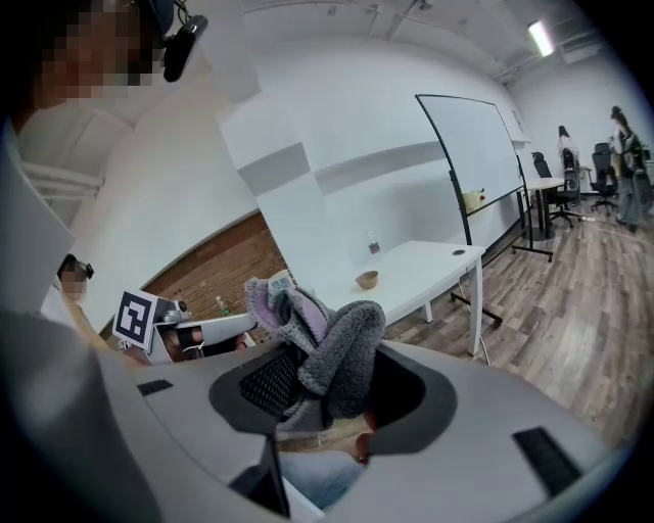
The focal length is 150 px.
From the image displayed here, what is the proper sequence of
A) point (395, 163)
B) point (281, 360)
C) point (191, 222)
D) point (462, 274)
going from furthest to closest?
point (395, 163)
point (191, 222)
point (462, 274)
point (281, 360)

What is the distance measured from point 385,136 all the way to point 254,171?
3.490 ft

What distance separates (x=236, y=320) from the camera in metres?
0.175

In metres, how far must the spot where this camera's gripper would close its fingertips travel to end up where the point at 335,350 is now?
0.029

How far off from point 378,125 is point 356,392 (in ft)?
5.195

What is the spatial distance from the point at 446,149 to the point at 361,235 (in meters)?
0.881

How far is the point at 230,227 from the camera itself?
108.3 cm

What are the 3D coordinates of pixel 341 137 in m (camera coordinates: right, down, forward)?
(0.089, -0.961, 0.995)

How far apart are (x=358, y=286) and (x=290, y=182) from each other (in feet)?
2.582

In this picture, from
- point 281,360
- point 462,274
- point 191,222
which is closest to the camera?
point 281,360

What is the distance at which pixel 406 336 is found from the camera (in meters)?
1.162

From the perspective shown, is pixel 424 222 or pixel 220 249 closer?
pixel 220 249

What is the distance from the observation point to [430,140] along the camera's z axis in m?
1.066

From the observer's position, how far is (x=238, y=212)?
97.3cm

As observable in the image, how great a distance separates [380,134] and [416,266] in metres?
1.120

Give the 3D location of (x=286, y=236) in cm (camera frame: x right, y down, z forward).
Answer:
(-28.9, -17.0, 99.3)

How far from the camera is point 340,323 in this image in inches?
3.47

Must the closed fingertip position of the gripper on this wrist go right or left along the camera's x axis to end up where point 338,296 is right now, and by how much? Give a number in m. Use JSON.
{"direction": "right", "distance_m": 0.051}

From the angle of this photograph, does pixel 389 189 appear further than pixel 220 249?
Yes

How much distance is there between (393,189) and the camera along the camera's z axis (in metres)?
1.229

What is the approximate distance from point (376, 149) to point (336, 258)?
3.062ft

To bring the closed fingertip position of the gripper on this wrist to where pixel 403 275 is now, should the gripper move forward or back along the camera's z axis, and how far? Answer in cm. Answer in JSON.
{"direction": "forward", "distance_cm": 57.0}

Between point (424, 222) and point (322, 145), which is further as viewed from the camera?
point (424, 222)

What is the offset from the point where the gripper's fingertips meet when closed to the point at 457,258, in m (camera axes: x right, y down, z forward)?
(0.566, -0.067, 0.460)

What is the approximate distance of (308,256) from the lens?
1.033m

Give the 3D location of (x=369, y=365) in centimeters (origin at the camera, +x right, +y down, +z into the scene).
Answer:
(2.3, 6.0, 7.8)

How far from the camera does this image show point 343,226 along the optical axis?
121.8 cm
